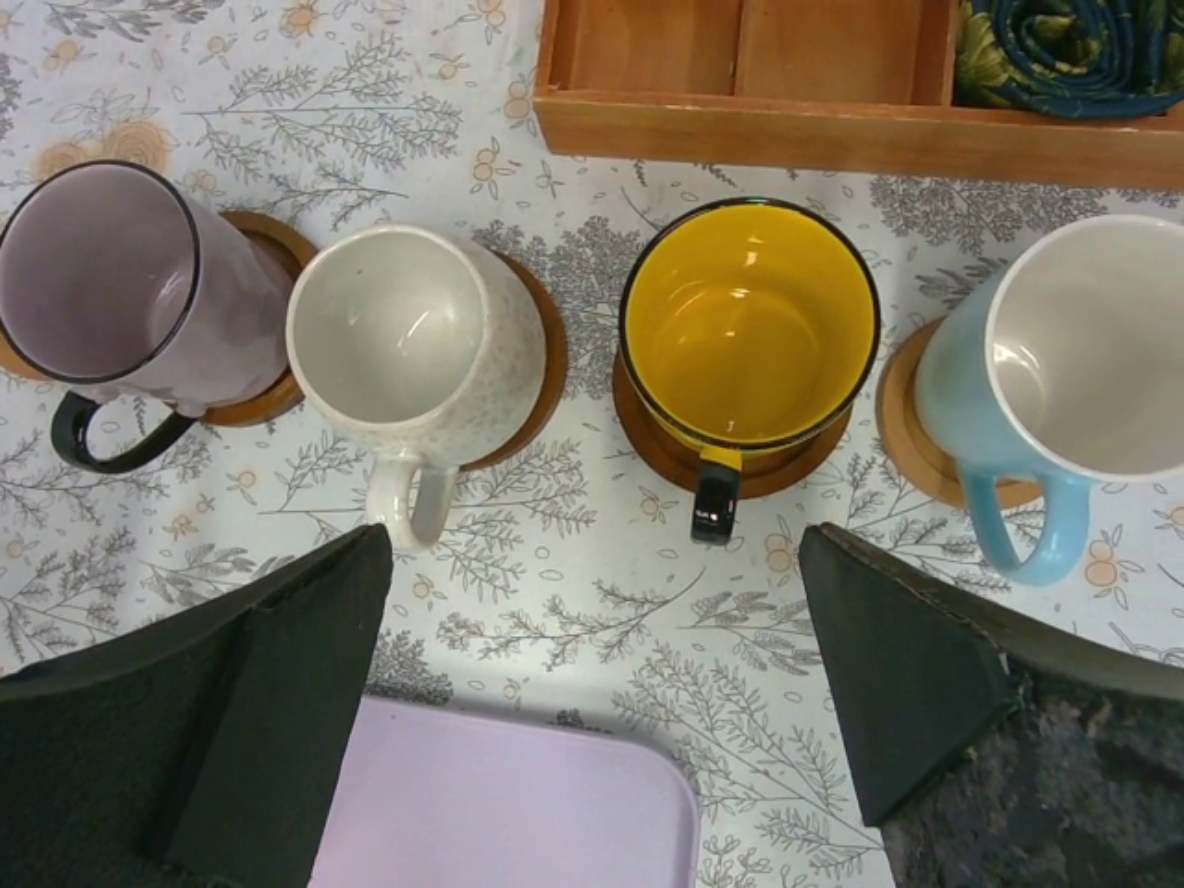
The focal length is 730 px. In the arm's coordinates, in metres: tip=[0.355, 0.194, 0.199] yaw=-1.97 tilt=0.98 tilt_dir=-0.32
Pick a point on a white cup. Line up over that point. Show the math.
White cup: pixel (417, 346)
Spot straight below the gripper: (651, 535)
Gap right in the image ≈ -0.106 m
Gap up in the image ≈ 0.088 m
Image right, in the arm's axes = (cos(yaw), sin(yaw)) = (cos(-1.97), sin(-1.97)) = (-0.389, -0.921)
Image up, in the arm's axes = (-sin(yaw), cos(yaw)) = (0.921, -0.389)
Move = gap right · image right + gap up · image up = -0.106 · (-0.389, -0.921) + 0.088 · (0.921, -0.389) = (0.122, 0.063) m
Target = tip + move = (0.355, 0.194) + (0.122, 0.063) = (0.477, 0.257) m
Length of the move = √(0.122² + 0.063²) = 0.137 m
Lined up before moving (within 0.02 m)? 0.137 ≥ 0.02, so no
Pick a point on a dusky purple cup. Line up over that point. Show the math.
Dusky purple cup: pixel (134, 295)
Spot straight below the gripper: (651, 535)
Gap right in the image ≈ -0.239 m
Gap up in the image ≈ 0.113 m
Image right, in the arm's axes = (cos(yaw), sin(yaw)) = (cos(-1.97), sin(-1.97)) = (-0.389, -0.921)
Image up, in the arm's axes = (-sin(yaw), cos(yaw)) = (0.921, -0.389)
Move = gap right · image right + gap up · image up = -0.239 · (-0.389, -0.921) + 0.113 · (0.921, -0.389) = (0.197, 0.176) m
Target = tip + move = (0.355, 0.194) + (0.197, 0.176) = (0.552, 0.370) m
Length of the move = √(0.197² + 0.176²) = 0.264 m
Lined up before moving (within 0.02 m)? 0.264 ≥ 0.02, so no
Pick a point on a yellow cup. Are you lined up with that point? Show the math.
Yellow cup: pixel (750, 304)
Spot straight below the gripper: (651, 535)
Gap right in the image ≈ 0.047 m
Gap up in the image ≈ 0.105 m
Image right, in the arm's axes = (cos(yaw), sin(yaw)) = (cos(-1.97), sin(-1.97)) = (-0.389, -0.921)
Image up, in the arm's axes = (-sin(yaw), cos(yaw)) = (0.921, -0.389)
Move = gap right · image right + gap up · image up = 0.047 · (-0.389, -0.921) + 0.105 · (0.921, -0.389) = (0.078, -0.084) m
Target = tip + move = (0.355, 0.194) + (0.078, -0.084) = (0.433, 0.110) m
Length of the move = √(0.078² + (-0.084)²) = 0.115 m
Lined up (within 0.02 m)? 0.115 ≥ 0.02, so no
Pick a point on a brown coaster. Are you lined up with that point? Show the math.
Brown coaster: pixel (911, 448)
Spot straight below the gripper: (651, 535)
Gap right in the image ≈ 0.116 m
Gap up in the image ≈ 0.038 m
Image right, in the arm's axes = (cos(yaw), sin(yaw)) = (cos(-1.97), sin(-1.97)) = (-0.389, -0.921)
Image up, in the arm's axes = (-sin(yaw), cos(yaw)) = (0.921, -0.389)
Move = gap right · image right + gap up · image up = 0.116 · (-0.389, -0.921) + 0.038 · (0.921, -0.389) = (-0.010, -0.122) m
Target = tip + move = (0.355, 0.194) + (-0.010, -0.122) = (0.345, 0.072) m
Length of the move = √((-0.010)² + (-0.122)²) = 0.122 m
Lined up (within 0.02 m)? 0.122 ≥ 0.02, so no
